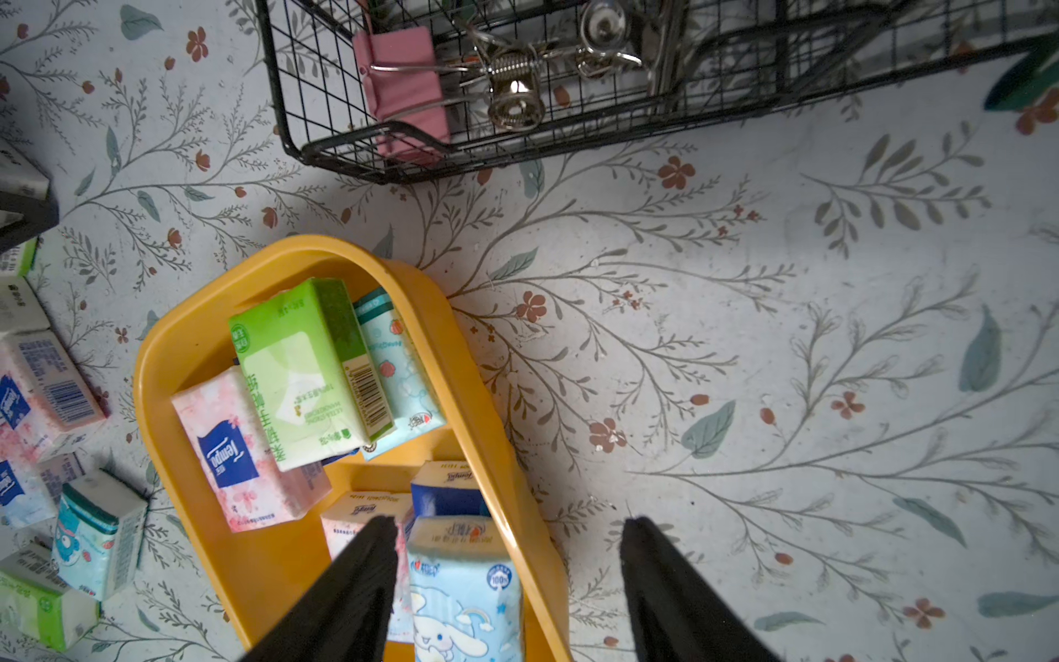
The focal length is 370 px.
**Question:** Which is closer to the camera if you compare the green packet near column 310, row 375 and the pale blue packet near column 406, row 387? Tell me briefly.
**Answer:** It looks like the green packet is nearer.

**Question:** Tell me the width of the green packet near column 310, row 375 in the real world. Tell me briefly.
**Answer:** Around 56 mm across.

